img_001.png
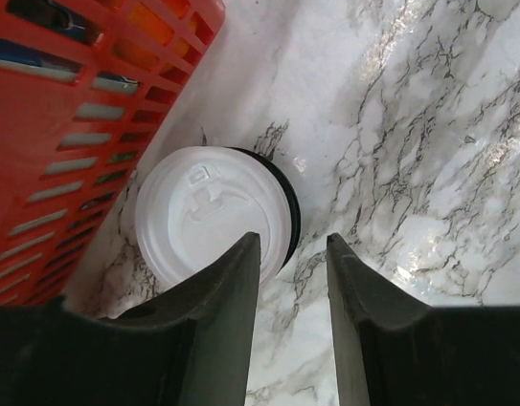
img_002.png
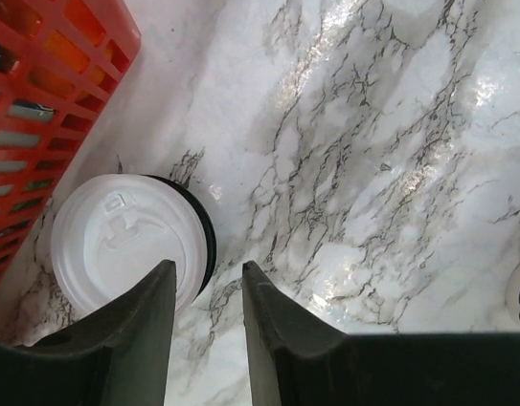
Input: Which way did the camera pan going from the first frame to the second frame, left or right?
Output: right
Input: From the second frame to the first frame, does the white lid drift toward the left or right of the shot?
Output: right
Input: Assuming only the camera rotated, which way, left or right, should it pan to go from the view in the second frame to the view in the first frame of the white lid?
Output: left
